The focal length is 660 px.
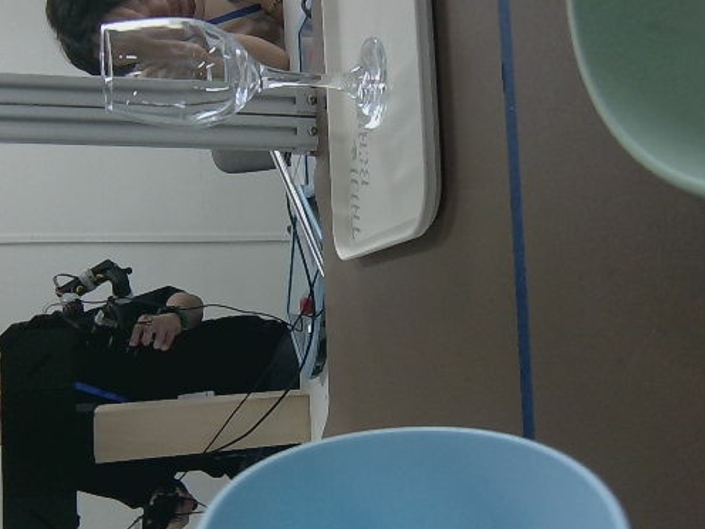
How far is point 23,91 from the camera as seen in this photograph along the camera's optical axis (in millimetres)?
617

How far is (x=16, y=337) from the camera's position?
116.5cm

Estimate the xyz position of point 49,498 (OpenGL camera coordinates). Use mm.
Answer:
(-533, -411, -1152)

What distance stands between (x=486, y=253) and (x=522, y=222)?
3.9 cm

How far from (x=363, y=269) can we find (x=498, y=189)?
242 millimetres

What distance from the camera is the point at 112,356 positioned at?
1.397 metres

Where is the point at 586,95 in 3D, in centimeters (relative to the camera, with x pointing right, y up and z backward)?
(9.3, 6.7, -26.6)

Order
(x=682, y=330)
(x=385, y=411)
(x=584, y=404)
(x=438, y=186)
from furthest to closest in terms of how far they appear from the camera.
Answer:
(x=385, y=411) → (x=438, y=186) → (x=584, y=404) → (x=682, y=330)

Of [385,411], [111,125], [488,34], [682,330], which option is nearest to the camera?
[682,330]

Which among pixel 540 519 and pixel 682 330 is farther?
pixel 682 330

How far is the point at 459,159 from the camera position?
1.243ft

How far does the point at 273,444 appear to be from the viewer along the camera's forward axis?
1.258 meters

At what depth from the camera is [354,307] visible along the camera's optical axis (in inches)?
23.32

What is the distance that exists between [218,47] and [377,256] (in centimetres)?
19.3

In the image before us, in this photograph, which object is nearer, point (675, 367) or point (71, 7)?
point (675, 367)

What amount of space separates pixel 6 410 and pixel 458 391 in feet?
3.383

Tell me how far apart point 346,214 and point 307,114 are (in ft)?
0.491

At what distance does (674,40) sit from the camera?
0.167 meters

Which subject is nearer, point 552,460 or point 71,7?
point 552,460

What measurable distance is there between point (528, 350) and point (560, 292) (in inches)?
1.56

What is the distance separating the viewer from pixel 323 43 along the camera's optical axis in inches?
26.76

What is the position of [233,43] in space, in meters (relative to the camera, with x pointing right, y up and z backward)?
(-0.084, 0.157, -0.477)

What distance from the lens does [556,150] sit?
286 mm
